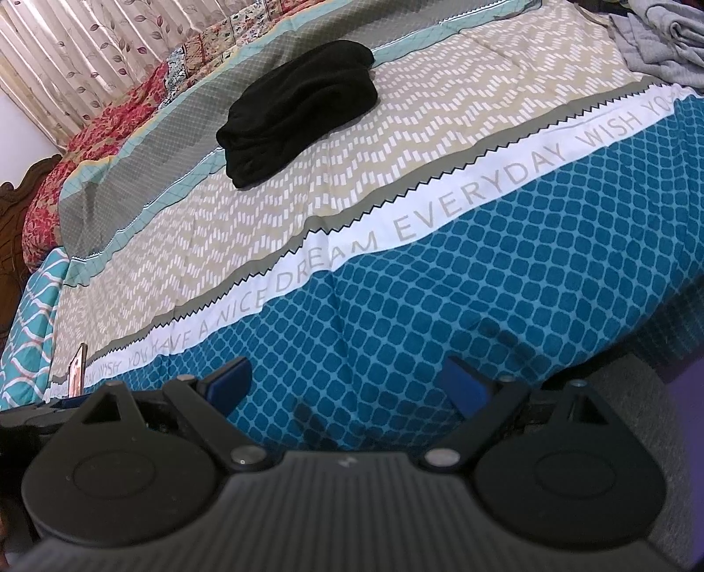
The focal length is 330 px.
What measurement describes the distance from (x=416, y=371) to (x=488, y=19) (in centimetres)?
42.4

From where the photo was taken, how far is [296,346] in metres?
0.178

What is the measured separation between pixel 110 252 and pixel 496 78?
2.342 feet

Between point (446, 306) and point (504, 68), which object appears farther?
point (504, 68)

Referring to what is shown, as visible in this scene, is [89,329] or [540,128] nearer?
[540,128]

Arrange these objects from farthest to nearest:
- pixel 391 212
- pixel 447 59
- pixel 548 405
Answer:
pixel 447 59
pixel 391 212
pixel 548 405

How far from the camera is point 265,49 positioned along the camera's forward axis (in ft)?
1.508

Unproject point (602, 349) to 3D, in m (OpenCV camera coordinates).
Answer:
(0.102, 0.026, 0.101)

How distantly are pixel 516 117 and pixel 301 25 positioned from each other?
0.468 m

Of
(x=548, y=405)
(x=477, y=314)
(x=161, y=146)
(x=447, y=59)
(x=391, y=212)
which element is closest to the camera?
(x=548, y=405)

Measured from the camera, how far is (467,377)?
0.330 feet

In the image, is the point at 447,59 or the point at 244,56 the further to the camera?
the point at 244,56

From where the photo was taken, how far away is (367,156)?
0.237 metres

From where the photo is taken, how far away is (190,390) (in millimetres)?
82

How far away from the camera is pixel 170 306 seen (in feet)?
0.969

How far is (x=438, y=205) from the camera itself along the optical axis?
17.9 centimetres

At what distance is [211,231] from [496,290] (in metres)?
0.295

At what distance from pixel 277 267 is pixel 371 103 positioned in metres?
0.178

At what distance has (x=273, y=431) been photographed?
156mm

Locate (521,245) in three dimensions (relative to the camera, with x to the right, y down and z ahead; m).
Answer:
(0.081, -0.019, 0.140)

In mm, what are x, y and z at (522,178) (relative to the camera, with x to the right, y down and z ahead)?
(96, -59, 157)

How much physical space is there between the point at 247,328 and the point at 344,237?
8.8cm

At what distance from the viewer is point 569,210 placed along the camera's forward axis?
132mm
